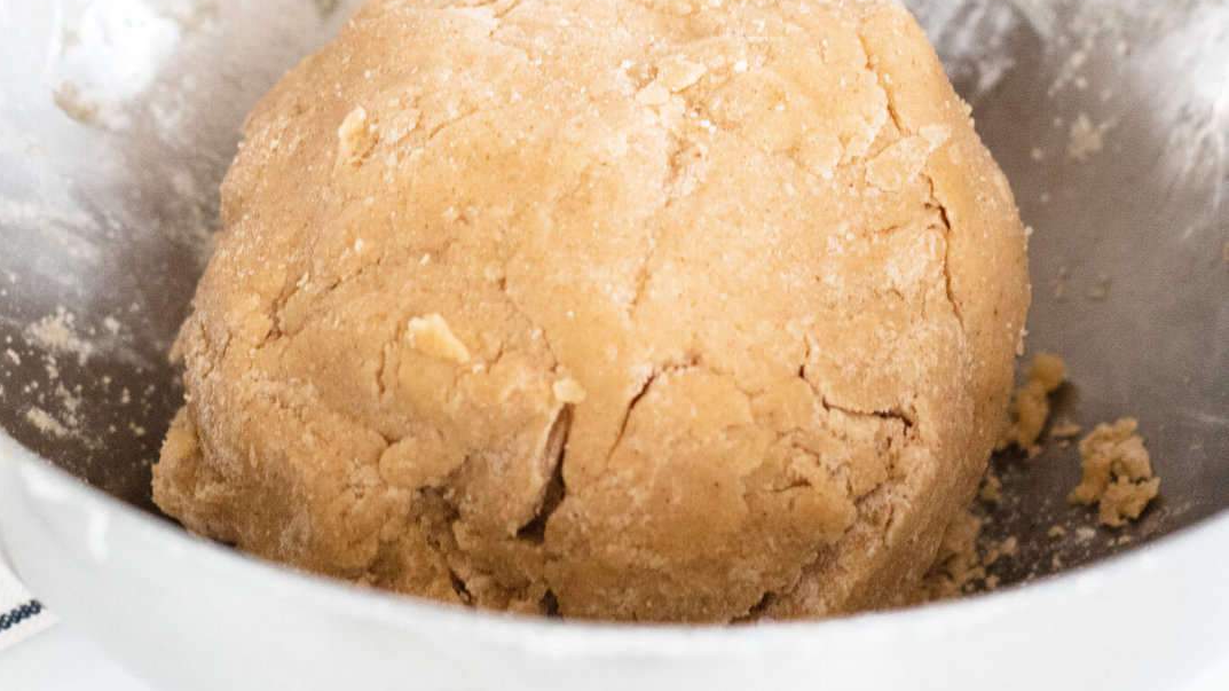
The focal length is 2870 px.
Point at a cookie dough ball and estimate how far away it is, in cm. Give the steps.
Location: (608, 293)
Edges: (182, 362), (1014, 225)
Apparent size = sqrt((1014 - 182)^2 + (362 - 225)^2) = 843 px
Physical size: about 13.0 cm
Depth = focal length * physical size / apparent size = 2870 * 13.0 / 843 = 44.3 cm
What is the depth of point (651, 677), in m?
0.345
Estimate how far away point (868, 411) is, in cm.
43.8
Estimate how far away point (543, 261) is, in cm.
43.5
